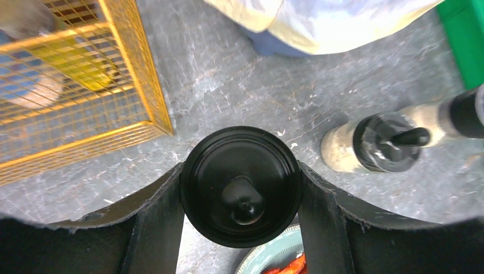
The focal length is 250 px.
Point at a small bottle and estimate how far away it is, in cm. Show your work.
Location: (374, 145)
Opposite edges: (374, 115), (375, 172)
Apparent span = sqrt((375 - 374)**2 + (172 - 115)**2) = 57 px
Real span ~ 5.7 cm
Distance from the camera = focal length * real span / apparent span = 250 * 5.7 / 57 = 25.0 cm
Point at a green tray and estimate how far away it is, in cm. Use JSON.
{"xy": [461, 12], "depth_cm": 35.2}
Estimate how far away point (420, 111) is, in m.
0.312
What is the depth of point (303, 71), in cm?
35.7
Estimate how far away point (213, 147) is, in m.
0.125
